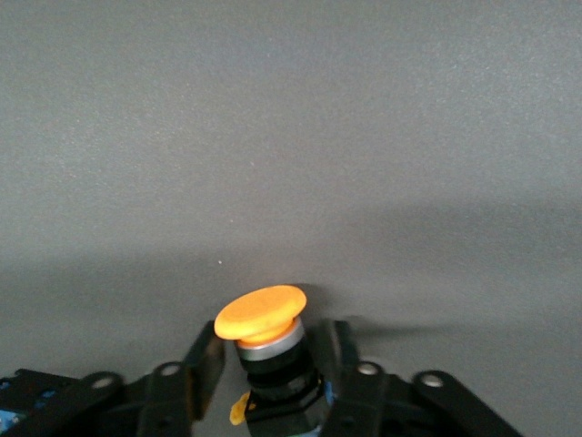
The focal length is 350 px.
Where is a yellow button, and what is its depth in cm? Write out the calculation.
Pixel: (261, 314)
Edges: (220, 337), (303, 295)
Apparent size = √((303 - 220)² + (337 - 295)²) = 93 px
True size ≈ 3.7 cm
Depth = focal length × true size / apparent size = 350 × 3.7 / 93 = 13.9 cm
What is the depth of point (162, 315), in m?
0.170
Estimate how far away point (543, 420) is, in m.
0.160
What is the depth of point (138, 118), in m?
0.161
